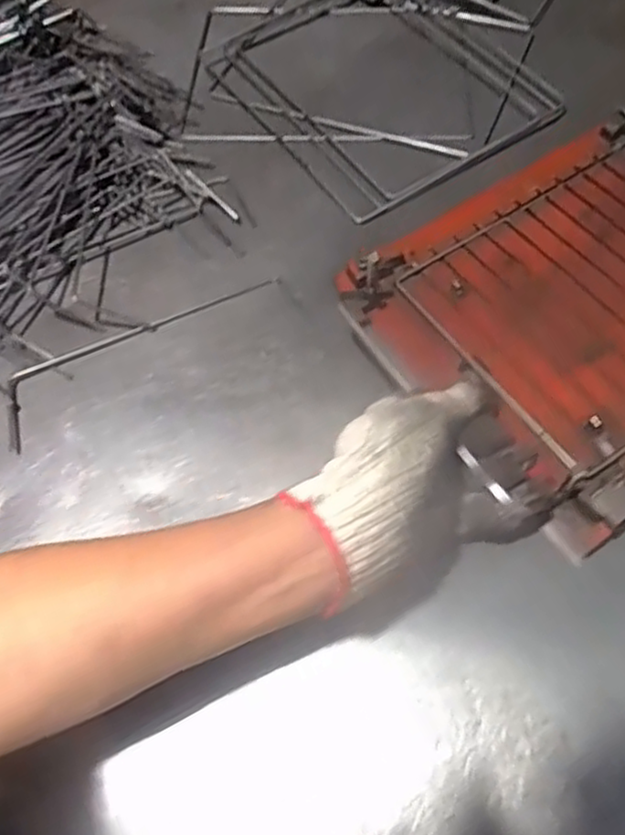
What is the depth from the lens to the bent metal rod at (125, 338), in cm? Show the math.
Edge pixels: (13, 451), (276, 278)
Actual size parallel to the image plane ~ 21.8 cm
Apparent size = sqrt((276 - 13)**2 + (451 - 278)**2) = 315 px
Focal length ~ 720 px
Depth = focal length * actual size / apparent size = 720 * 21.8 / 315 = 49.8 cm
